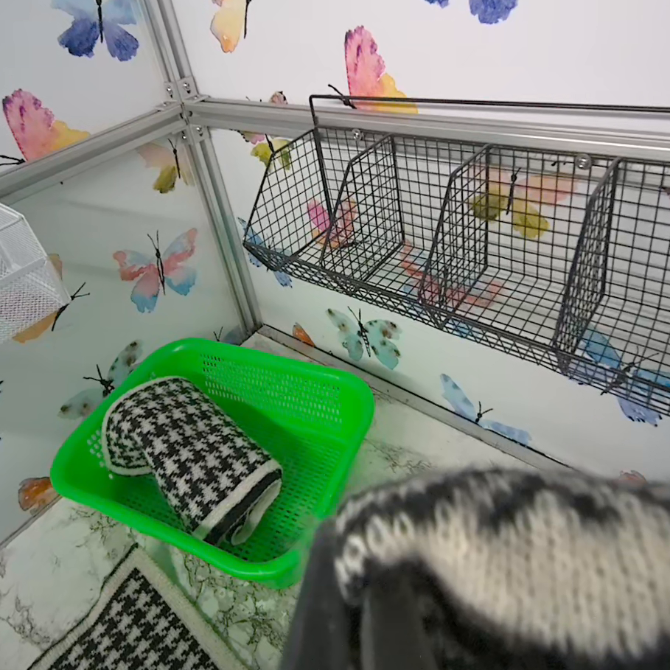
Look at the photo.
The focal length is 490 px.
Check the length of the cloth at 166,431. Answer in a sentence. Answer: Judging from the image, the cloth at 166,431 is about 23.5 centimeters long.
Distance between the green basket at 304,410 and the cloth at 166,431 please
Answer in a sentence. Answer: Measured point to point, the green basket at 304,410 and the cloth at 166,431 are 19.1 centimeters apart.
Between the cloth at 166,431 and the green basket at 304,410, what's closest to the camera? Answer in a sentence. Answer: Out of the cloth at 166,431 and the green basket at 304,410, closest to the camera is the cloth.
